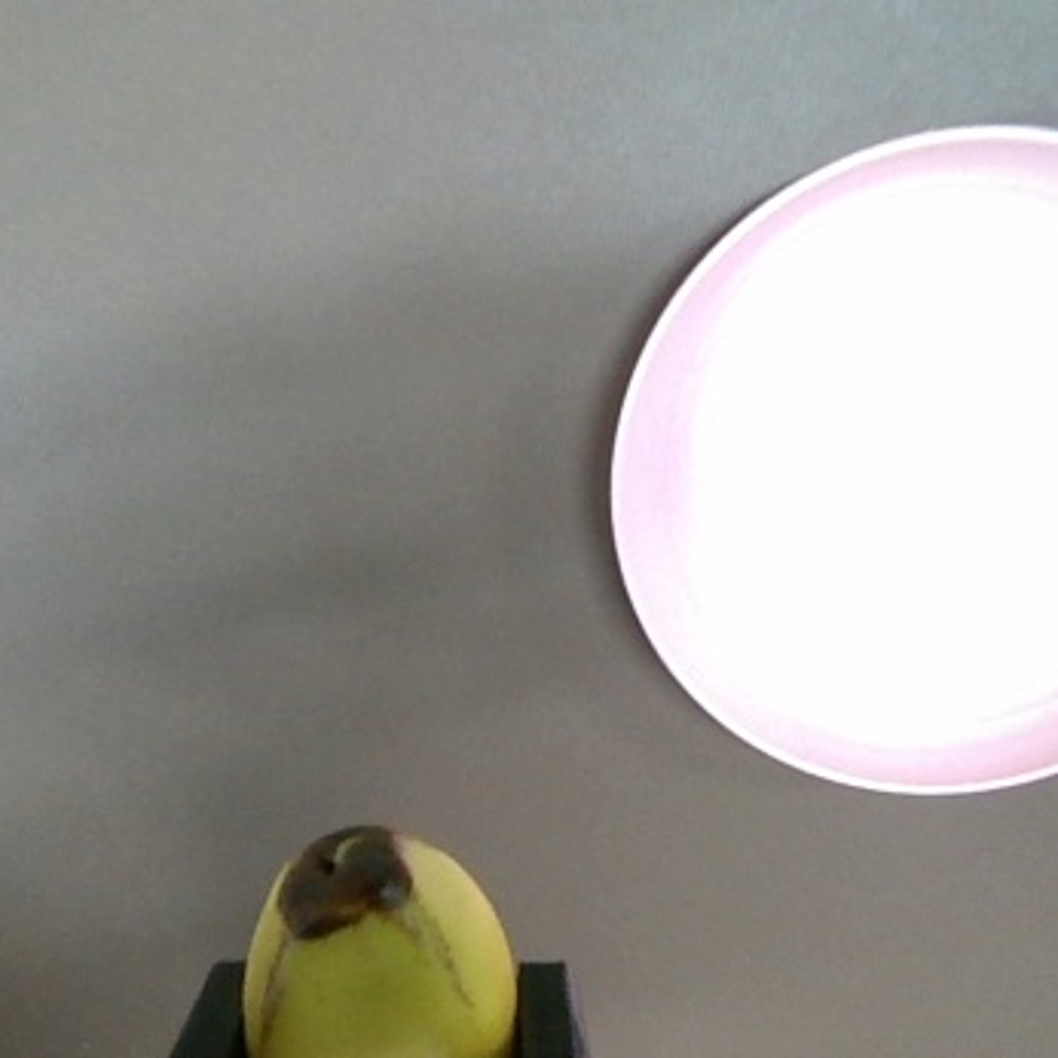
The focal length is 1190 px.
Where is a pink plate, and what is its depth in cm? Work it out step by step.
Location: (967, 460)
Opposite edges: (967, 129), (967, 790)
Size in pixels = 790 - 129 = 661 px
Actual size: about 19.8 cm
Depth = focal length * actual size / size in pixels = 1190 * 19.8 / 661 = 35.6 cm
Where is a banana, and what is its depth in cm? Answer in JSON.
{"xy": [377, 970], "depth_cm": 12.5}
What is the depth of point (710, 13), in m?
0.330
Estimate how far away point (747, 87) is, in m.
0.335
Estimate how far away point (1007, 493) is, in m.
0.356
